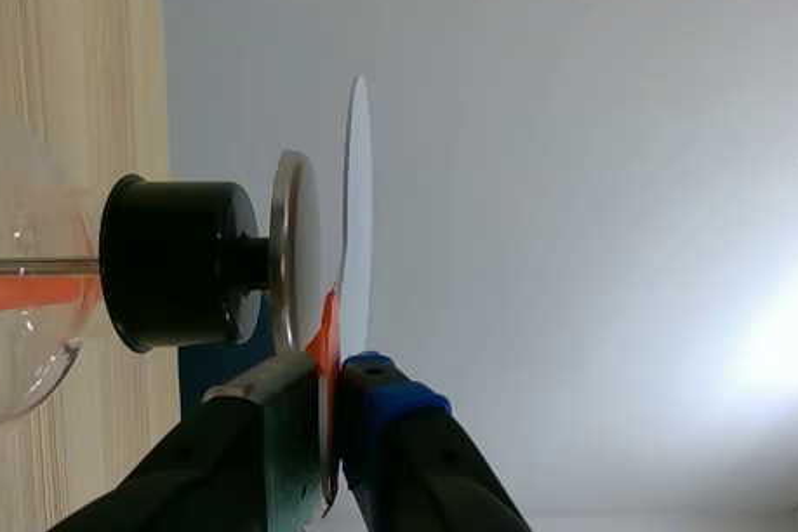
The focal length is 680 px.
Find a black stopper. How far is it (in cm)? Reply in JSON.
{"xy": [183, 251], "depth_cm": 14.0}
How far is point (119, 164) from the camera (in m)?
0.43
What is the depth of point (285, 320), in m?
0.14
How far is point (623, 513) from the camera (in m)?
2.65
